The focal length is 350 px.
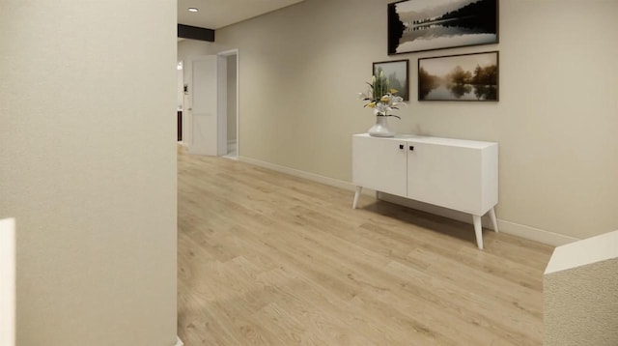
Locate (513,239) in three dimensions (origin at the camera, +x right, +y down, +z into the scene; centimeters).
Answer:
(167, 54, 288)

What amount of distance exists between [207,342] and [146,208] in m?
0.73

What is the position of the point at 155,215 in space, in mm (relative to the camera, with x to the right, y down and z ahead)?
(-595, 163, 1367)

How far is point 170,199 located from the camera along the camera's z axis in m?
1.40

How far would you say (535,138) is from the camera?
2785 mm

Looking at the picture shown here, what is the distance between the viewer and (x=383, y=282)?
86.2 inches

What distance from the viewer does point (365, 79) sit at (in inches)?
158

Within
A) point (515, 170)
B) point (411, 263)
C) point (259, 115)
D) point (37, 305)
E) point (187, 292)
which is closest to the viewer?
point (37, 305)

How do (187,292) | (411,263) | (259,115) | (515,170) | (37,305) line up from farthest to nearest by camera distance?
(259,115) > (515,170) > (411,263) > (187,292) > (37,305)

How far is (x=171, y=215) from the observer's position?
55.5 inches

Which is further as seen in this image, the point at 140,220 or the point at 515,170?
the point at 515,170

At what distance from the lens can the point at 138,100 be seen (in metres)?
1.27

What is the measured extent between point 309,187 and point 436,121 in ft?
5.93

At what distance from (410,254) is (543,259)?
3.03 feet

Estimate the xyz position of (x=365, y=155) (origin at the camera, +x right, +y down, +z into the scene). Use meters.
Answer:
(0.55, -0.17, 3.41)

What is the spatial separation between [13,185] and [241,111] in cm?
526

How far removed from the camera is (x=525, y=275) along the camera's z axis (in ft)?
7.43

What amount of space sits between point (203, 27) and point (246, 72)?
1.44m

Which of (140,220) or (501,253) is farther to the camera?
(501,253)

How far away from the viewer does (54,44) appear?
1085mm

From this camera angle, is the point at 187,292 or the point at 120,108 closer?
the point at 120,108

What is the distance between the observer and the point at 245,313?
186 centimetres

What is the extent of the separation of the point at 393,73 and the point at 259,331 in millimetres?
2900
